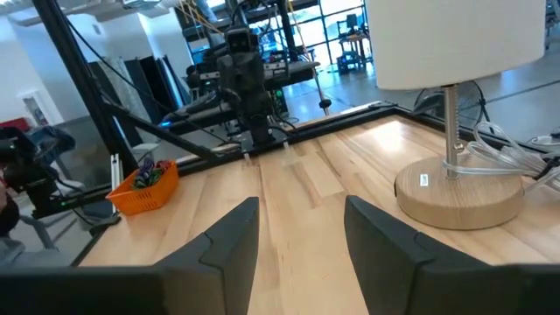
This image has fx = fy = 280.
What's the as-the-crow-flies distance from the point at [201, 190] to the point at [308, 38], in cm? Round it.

454

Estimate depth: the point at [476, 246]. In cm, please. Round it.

30

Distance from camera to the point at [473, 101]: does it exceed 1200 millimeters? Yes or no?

Yes

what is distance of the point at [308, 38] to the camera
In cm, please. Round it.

463

